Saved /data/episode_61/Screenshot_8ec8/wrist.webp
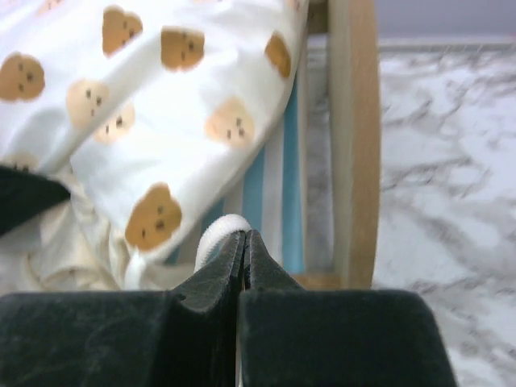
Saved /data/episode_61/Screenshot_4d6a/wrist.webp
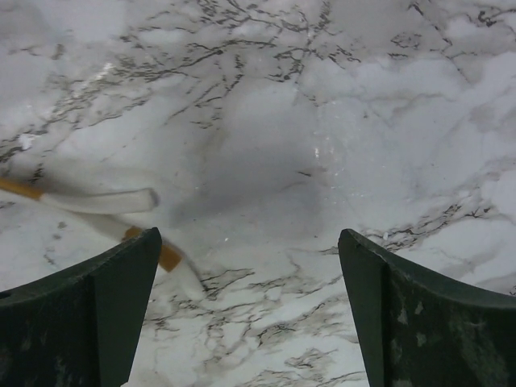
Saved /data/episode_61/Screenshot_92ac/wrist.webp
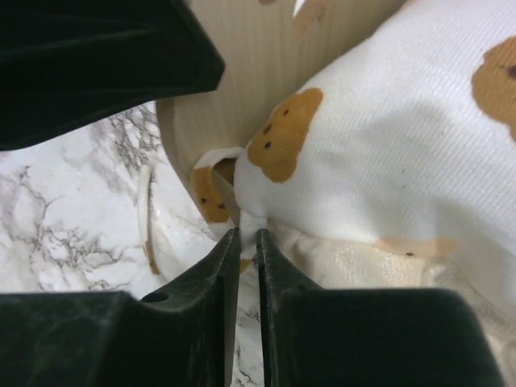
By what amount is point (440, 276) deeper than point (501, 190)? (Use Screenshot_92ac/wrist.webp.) Just about 3.4 cm.
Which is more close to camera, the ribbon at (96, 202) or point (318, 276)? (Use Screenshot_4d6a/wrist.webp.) The ribbon at (96, 202).
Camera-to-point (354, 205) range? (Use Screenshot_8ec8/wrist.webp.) I'd estimate 15.0 cm.
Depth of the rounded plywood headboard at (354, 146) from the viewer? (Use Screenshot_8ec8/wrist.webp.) Roughly 14.3 cm.
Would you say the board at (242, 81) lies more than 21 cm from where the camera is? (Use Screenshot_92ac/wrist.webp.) No.
